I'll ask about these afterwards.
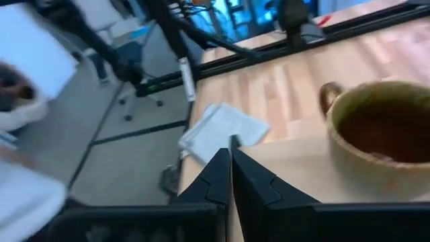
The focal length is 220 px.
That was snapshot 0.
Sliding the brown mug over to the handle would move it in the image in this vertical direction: up.
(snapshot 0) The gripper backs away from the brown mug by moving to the left.
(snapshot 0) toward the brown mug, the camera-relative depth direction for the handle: closer
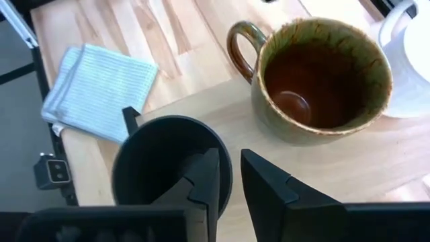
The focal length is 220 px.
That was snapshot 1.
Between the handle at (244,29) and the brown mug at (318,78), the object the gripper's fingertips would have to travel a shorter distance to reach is the handle.
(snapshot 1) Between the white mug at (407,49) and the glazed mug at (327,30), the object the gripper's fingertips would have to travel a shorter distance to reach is the glazed mug.
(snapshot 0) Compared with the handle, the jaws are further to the left in the image.
